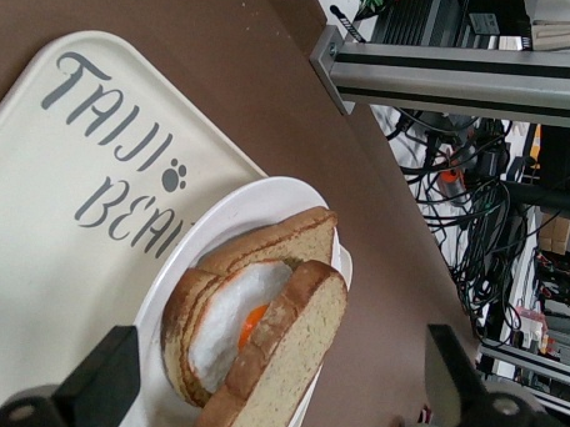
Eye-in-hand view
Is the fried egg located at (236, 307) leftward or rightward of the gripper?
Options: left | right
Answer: left
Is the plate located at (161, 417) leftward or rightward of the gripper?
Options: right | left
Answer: left
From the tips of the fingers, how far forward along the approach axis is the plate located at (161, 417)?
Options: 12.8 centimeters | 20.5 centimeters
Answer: 12.8 centimeters
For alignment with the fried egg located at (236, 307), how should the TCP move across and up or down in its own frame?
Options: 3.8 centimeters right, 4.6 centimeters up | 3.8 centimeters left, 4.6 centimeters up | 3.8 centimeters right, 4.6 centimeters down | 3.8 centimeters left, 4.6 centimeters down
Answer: 3.8 centimeters left, 4.6 centimeters down
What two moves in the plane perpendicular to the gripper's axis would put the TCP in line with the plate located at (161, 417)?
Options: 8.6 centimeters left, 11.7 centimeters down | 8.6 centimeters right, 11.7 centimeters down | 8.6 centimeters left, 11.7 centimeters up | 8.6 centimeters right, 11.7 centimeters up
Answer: 8.6 centimeters left, 11.7 centimeters down
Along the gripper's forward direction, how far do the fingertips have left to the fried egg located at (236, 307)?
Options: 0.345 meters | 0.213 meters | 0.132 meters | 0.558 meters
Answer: 0.132 meters
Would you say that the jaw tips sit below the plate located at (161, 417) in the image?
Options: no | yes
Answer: no
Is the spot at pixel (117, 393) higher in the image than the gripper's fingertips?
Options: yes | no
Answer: no
